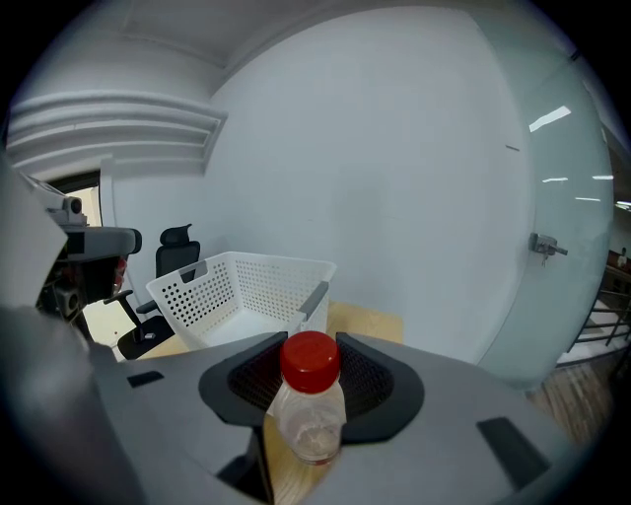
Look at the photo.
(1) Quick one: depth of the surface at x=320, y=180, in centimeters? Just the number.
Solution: 80.1
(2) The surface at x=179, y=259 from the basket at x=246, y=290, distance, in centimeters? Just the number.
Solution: 106.6
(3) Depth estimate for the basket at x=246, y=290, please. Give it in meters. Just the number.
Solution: 0.456
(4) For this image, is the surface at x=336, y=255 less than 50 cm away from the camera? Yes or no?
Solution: no
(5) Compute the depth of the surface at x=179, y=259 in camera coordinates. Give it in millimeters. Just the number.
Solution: 1015
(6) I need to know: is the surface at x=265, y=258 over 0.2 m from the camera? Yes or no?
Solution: yes
